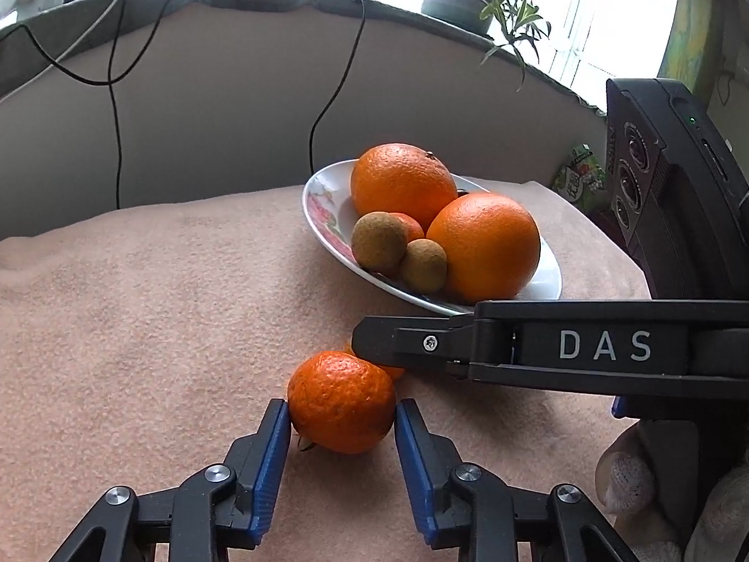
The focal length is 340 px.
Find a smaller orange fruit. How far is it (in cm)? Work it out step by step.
Pixel: (341, 398)
Edge pixels: (290, 380), (392, 424)
Apparent size = sqrt((392 - 290)^2 + (424 - 380)^2) = 111 px
Actual size ≈ 3.8 cm
Distance = focal length * actual size / apparent size = 340 * 3.8 / 111 = 11.6 cm
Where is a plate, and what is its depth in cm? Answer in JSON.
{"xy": [329, 210], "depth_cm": 20.5}
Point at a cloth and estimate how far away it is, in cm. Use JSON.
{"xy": [78, 361], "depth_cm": 12.6}
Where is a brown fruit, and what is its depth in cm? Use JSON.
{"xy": [425, 265], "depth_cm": 15.4}
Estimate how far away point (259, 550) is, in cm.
9.6
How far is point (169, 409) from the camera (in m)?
0.12
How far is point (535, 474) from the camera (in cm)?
12.7
